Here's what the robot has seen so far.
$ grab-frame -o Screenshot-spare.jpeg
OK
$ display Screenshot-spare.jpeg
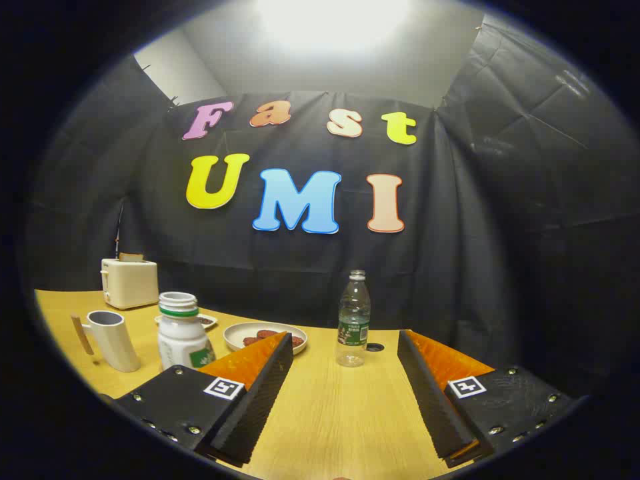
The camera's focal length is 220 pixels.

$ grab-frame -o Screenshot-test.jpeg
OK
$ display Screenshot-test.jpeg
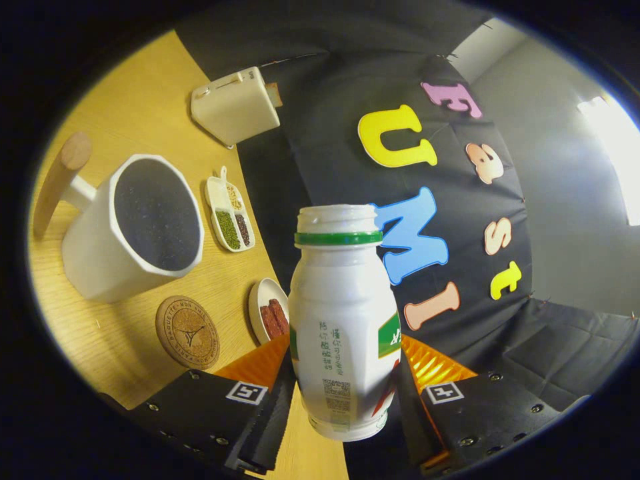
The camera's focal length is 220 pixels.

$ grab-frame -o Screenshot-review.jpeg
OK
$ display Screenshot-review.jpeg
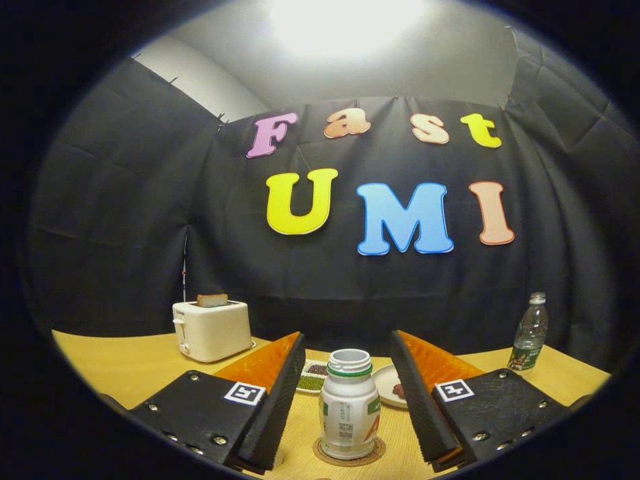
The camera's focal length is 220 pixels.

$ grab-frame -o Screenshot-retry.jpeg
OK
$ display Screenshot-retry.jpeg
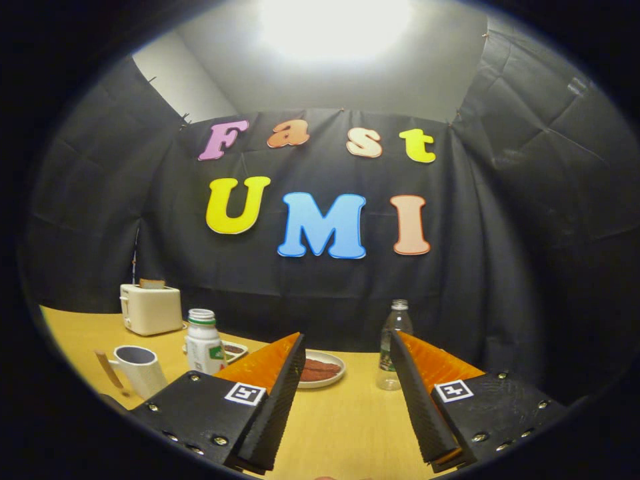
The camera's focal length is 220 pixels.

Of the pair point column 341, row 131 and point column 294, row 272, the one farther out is point column 341, row 131.
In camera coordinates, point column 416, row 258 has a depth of 78.2 cm.
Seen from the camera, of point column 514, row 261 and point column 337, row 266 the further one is point column 337, row 266.
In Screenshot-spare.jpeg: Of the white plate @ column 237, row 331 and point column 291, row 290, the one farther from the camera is point column 291, row 290.
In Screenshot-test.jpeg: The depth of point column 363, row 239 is 9.1 cm.
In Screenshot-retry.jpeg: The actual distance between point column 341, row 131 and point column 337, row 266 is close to 75.4 cm.
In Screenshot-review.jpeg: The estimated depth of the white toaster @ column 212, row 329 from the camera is 47.5 cm.
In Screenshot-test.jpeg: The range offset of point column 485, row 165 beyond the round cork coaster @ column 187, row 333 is 58.6 cm.
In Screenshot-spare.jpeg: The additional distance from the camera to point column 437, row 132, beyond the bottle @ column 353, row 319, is 48.1 cm.
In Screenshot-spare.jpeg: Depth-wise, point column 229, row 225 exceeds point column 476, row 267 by 29.5 cm.
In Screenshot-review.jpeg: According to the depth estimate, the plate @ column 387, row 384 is 30.6 cm from the camera.
